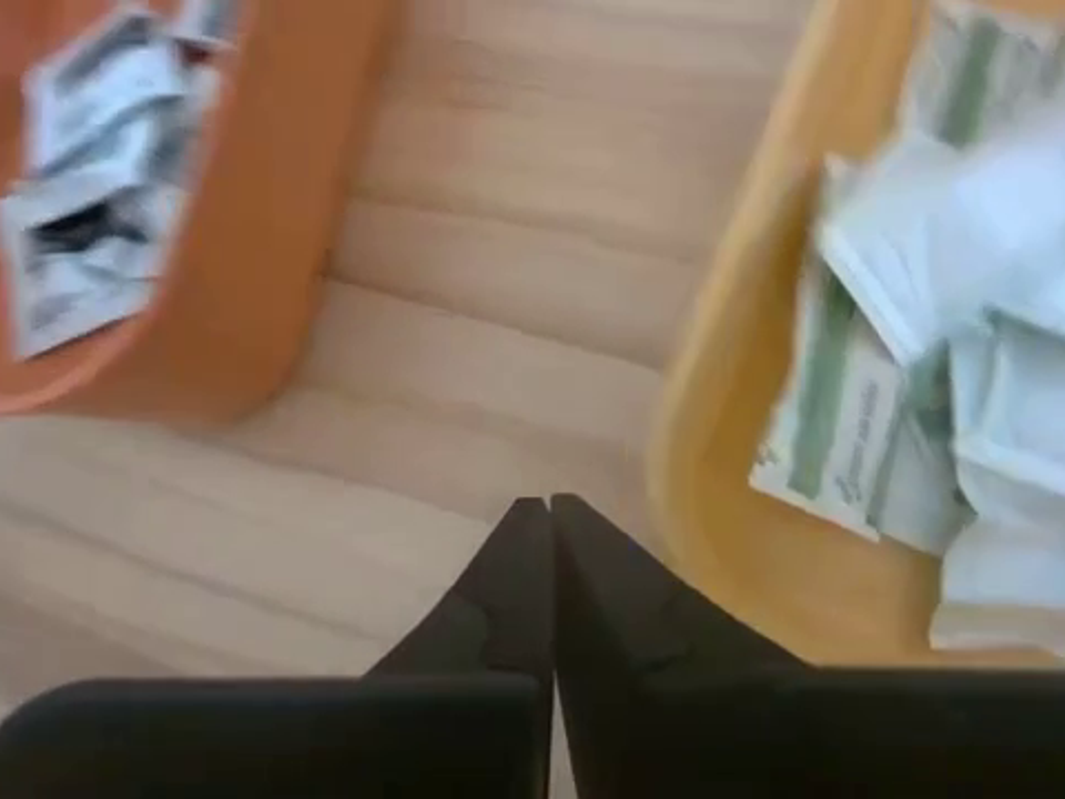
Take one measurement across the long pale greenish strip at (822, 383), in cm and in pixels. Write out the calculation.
Physical size ≈ 4.9 cm
Opposite edges: (803, 495), (840, 282)
Apparent size = √((840 - 803)² + (495 - 282)²) = 216 px
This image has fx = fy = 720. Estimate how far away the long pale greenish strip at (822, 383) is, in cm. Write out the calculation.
Depth = focal length × physical size / apparent size = 720 × 4.9 / 216 = 16.3 cm
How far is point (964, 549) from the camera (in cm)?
15.1
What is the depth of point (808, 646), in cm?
15.8
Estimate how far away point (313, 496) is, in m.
0.195
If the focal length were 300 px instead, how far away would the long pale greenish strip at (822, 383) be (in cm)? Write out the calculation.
Depth = focal length × physical size / apparent size = 300 × 4.9 / 216 = 6.8 cm
